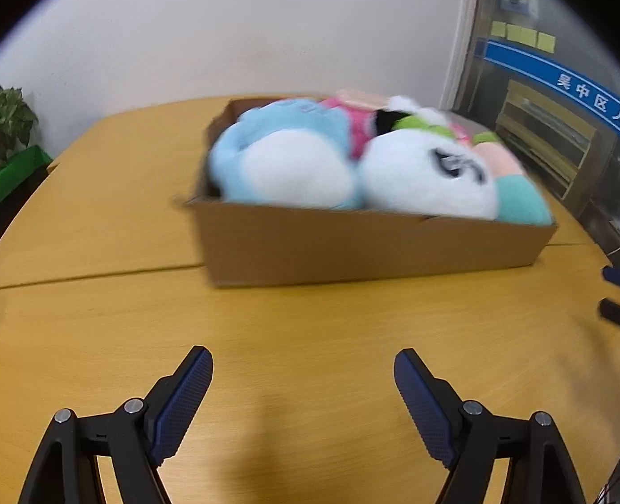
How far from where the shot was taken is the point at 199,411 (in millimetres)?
159

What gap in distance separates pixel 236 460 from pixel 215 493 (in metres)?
0.030

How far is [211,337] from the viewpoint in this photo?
0.203 metres

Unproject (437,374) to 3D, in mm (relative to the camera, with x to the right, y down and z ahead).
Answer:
(110, 102, 198)

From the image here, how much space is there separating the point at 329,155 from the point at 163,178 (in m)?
0.269

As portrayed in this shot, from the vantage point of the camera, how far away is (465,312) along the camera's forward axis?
25.0cm

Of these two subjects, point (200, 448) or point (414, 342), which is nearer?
point (200, 448)

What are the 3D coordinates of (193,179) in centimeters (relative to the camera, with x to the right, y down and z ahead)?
(-16.6, -10.8, 36.1)

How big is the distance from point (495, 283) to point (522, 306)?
49 millimetres

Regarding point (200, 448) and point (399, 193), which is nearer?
point (200, 448)

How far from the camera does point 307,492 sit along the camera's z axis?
127 millimetres

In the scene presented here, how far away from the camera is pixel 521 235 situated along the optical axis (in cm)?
25.2

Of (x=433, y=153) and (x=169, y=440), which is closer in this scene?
(x=169, y=440)

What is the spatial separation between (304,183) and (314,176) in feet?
0.036

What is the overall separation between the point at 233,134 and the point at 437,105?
3.482 ft

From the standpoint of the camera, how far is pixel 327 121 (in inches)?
9.95

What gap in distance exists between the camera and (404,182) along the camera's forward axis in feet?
0.753

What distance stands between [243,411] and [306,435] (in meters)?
0.047

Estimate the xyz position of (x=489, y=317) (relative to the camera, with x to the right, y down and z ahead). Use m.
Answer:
(0.197, 0.067, 0.247)

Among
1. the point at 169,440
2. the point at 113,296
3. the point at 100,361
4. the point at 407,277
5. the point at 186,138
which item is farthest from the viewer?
the point at 186,138

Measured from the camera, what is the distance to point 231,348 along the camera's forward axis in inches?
7.85

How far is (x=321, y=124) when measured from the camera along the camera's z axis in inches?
9.79

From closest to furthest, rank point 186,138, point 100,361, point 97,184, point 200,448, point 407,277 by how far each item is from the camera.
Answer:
1. point 200,448
2. point 100,361
3. point 407,277
4. point 97,184
5. point 186,138
